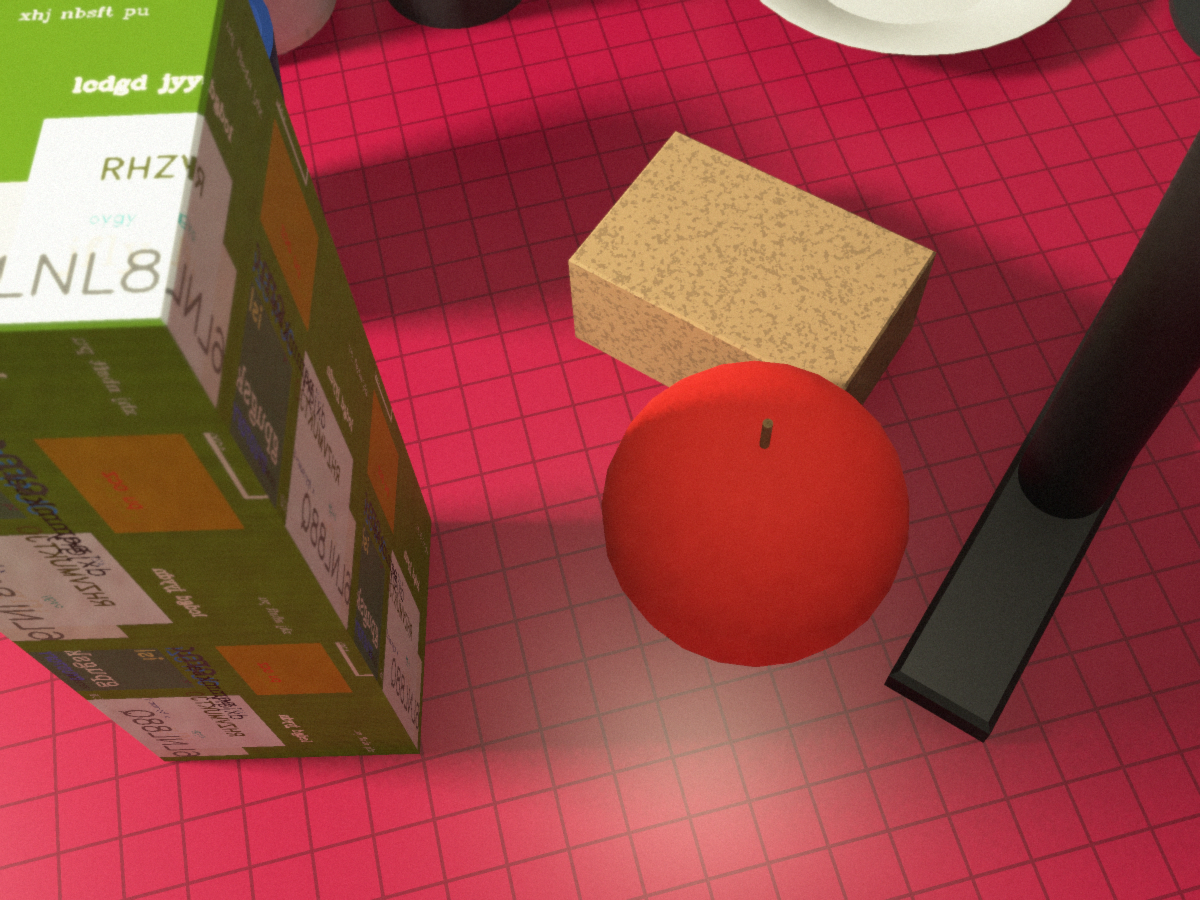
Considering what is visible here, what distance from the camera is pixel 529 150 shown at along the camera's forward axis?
0.451m

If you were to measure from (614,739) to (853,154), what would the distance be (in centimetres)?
22.7

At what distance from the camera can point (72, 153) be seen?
179 millimetres

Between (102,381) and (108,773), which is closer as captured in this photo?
(102,381)

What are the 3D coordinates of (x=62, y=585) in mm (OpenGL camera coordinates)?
(-102, -26, -239)

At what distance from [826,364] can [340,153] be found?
20.5 centimetres

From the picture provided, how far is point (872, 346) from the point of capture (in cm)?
35.6

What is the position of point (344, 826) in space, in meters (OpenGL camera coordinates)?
(-0.069, -0.101, -0.337)

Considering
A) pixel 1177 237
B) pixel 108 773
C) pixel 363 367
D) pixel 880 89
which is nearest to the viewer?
pixel 1177 237

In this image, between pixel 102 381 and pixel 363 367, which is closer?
pixel 102 381

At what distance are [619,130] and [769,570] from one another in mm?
215

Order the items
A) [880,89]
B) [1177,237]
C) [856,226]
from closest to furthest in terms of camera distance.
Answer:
[1177,237]
[856,226]
[880,89]

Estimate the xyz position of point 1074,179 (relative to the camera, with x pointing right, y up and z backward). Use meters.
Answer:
(0.165, 0.094, -0.436)

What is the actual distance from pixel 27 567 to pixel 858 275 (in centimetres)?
23.8

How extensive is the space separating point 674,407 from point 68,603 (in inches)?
5.84

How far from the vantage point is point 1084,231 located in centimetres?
42.5

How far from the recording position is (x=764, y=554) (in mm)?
297

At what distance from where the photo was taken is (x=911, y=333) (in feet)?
1.337

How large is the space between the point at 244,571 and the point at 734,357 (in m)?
0.173

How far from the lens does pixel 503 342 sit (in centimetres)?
41.1

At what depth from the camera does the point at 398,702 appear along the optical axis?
0.317 meters

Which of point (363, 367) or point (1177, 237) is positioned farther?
point (363, 367)

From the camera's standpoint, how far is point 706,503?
30.1cm
